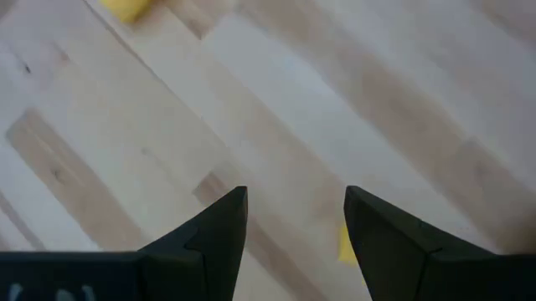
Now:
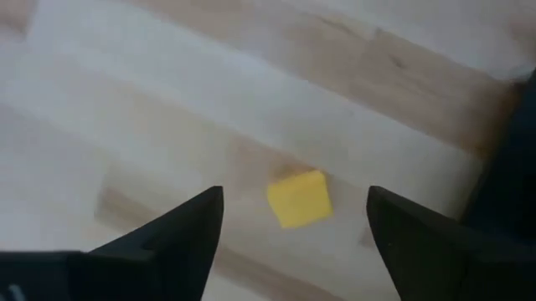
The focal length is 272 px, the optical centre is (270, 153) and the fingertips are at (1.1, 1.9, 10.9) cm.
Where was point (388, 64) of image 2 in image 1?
[472, 168]
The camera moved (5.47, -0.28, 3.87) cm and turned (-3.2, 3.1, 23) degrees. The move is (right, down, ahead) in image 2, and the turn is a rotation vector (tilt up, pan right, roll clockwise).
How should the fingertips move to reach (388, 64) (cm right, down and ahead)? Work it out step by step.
Match in image 1: (472, 168)
Lens distortion: small
With the camera's turn undone = (472, 168) rotated by (3.2, -3.1, -23) degrees = (439, 78)
Disparity in x = 439 − 388 = 51 px
Pixels from centre = 439 − 270 = 169 px
Depth = (focal length × move right − pixels from centre × move ahead) / disparity = (272 × 5.47 − 169 × 3.87) / 51 = (1487.84 − 654.03) / 51 = 833.81 / 51 = 16.3 cm
Right of the camera = (x − centre x) × depth / focal length = (388 − 270) × 16.3 / 272 = 7.1 cm
Down from the camera = (y − centre y) × depth / focal length = (64 − 153) × 16.3 / 272 = -5.3 cm
Offset = (right, down, depth) − fingertips = (7.1, -5.3, 16.3) − (1.1, 1.9, 10.9) = (6.0, -7.2, 5.4) cm
Would closing now pinch that exact spot? no
